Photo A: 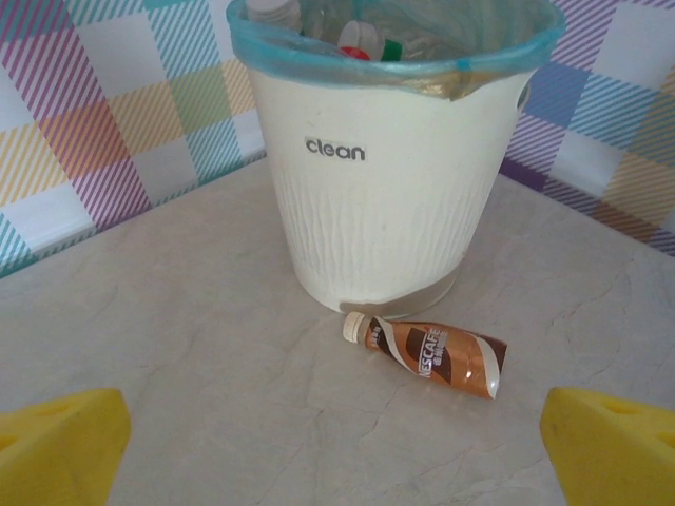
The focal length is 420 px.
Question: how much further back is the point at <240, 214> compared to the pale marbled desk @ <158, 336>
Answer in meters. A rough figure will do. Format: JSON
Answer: {"answer_m": 0.15}

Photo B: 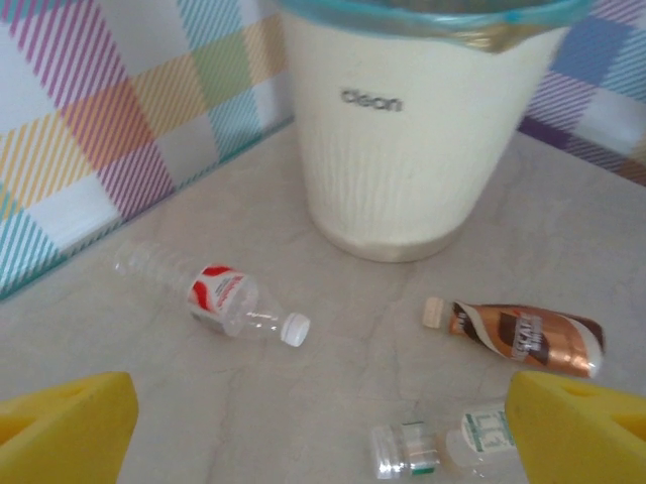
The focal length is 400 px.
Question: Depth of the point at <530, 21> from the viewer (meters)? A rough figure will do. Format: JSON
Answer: {"answer_m": 0.26}

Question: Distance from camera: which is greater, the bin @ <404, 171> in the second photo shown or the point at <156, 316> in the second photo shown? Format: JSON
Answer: {"answer": "point at <156, 316> in the second photo shown"}

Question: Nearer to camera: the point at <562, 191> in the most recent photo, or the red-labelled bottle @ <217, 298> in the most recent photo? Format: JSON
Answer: {"answer": "red-labelled bottle @ <217, 298> in the most recent photo"}

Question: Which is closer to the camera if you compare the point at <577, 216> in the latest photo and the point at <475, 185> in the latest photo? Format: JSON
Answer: {"answer": "point at <475, 185> in the latest photo"}

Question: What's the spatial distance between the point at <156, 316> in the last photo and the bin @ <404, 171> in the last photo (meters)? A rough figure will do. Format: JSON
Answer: {"answer_m": 0.32}

